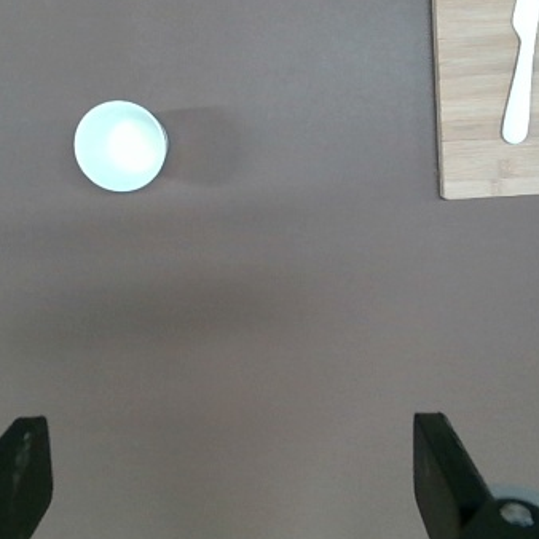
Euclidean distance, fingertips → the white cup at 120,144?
Around 42.4 centimetres, I'd say.
